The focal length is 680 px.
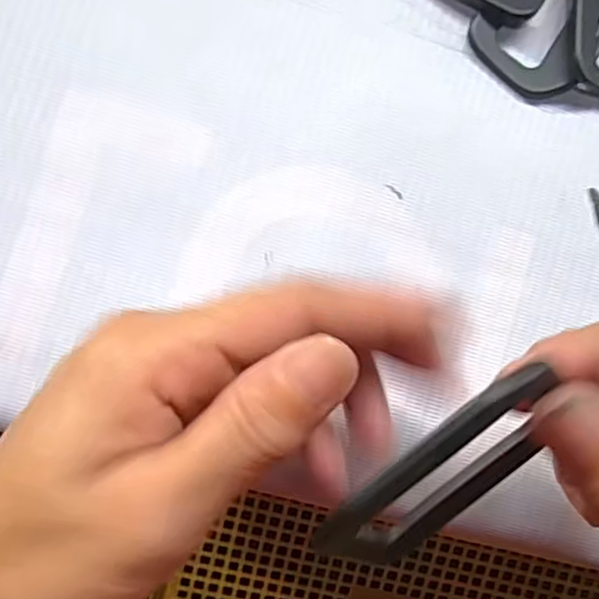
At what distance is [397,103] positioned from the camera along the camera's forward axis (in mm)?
239

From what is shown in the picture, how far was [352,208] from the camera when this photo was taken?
0.764 feet

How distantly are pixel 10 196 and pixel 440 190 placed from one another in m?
0.138

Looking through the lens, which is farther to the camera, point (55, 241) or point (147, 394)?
point (55, 241)

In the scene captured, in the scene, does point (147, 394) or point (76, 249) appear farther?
point (76, 249)

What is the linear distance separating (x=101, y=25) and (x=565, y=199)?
0.162 m

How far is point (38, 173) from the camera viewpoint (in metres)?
0.234

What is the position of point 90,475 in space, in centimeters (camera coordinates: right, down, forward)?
(-4.2, 3.7, 14.4)

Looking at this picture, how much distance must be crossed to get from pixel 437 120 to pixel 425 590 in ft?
0.820

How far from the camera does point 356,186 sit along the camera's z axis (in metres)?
0.234

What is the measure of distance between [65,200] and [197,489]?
0.126 meters

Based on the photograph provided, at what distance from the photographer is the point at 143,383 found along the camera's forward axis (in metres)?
0.149

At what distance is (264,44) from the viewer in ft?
0.791

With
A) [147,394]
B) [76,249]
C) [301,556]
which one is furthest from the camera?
[301,556]

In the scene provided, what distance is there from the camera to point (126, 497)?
0.142 meters

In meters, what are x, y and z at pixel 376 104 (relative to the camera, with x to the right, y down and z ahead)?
(0.027, -0.065, 0.238)

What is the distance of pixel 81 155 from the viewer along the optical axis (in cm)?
23.4

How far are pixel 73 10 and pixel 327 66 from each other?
0.081 m

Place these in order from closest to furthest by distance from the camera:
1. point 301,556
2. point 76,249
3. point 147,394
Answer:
point 147,394
point 76,249
point 301,556

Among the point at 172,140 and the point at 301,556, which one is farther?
the point at 301,556

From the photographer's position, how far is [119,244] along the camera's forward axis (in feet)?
0.758

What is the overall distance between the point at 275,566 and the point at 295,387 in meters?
0.251

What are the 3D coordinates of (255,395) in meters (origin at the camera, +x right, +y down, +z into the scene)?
(-0.009, 0.021, 0.144)
